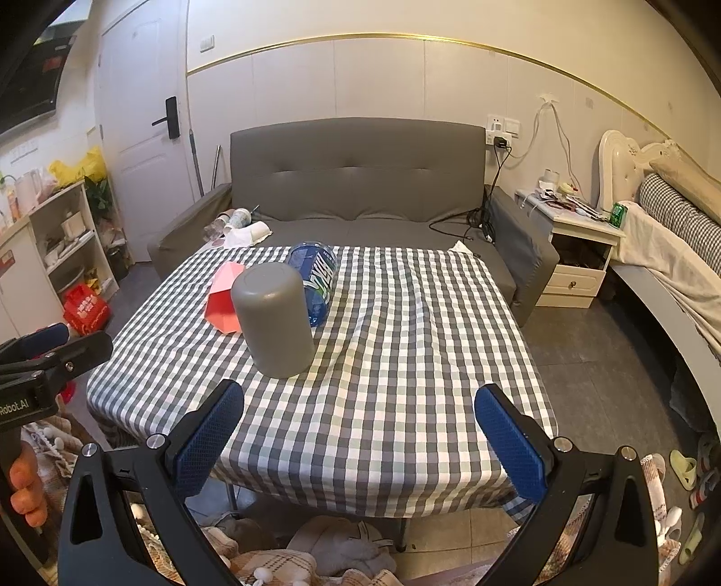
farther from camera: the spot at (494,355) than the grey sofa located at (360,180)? no
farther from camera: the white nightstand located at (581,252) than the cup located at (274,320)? yes
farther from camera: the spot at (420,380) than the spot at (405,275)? no
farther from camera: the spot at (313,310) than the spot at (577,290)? no
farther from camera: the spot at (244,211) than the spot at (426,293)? yes
